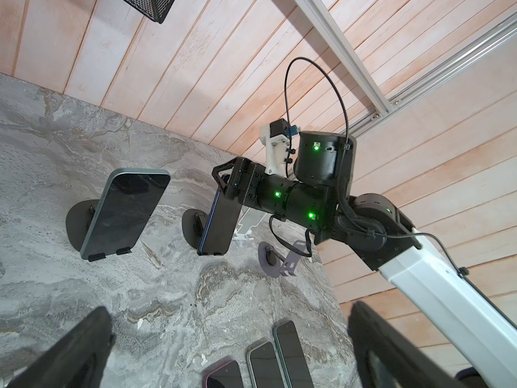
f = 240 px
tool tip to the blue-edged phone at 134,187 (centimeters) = 20.9
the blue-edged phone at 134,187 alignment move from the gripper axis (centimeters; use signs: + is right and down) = (-10.3, 4.1)
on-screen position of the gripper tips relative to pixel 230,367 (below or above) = above
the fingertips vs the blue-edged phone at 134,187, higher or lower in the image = lower
